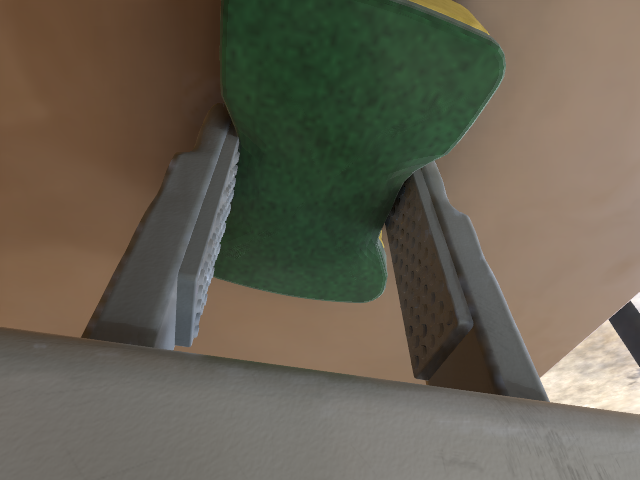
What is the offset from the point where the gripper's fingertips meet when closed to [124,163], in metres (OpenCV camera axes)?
(-0.069, 0.006, 0.005)

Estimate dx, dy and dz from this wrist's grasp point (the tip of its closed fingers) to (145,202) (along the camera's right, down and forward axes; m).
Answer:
(-0.067, 0.019, 0.016)

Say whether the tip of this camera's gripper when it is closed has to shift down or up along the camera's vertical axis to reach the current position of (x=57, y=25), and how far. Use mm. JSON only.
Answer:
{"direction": "up", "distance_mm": 27}

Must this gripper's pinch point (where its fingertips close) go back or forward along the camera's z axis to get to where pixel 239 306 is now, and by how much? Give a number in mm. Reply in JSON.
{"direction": "forward", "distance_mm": 58}

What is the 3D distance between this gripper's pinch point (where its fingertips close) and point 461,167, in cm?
5.2

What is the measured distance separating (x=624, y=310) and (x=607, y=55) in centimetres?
150.2

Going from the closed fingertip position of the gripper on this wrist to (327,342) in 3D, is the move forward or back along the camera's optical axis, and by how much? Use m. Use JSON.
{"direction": "forward", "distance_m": 0.078}

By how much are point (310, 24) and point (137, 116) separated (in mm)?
75

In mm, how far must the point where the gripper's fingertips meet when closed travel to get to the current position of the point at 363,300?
58

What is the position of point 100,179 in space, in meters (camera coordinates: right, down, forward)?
(-0.080, -0.022, 0.152)

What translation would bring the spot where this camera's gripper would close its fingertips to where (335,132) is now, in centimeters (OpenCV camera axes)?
(0.4, 0.6, -3.8)

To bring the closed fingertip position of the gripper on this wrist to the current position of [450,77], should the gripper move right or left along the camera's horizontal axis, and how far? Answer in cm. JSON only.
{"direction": "right", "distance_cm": 3.0}

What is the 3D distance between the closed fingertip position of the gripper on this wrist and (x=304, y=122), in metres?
0.040

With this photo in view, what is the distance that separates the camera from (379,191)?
0.386 ft

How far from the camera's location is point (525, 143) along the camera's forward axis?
143 mm

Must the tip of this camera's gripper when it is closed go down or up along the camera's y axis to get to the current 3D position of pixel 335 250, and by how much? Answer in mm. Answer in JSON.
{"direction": "down", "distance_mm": 37}

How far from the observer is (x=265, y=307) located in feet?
0.658

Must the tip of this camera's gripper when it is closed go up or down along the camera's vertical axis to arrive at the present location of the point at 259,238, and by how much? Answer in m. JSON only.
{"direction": "down", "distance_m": 0.033}

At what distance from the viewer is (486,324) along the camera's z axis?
0.080 meters

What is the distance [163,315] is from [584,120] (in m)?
0.144
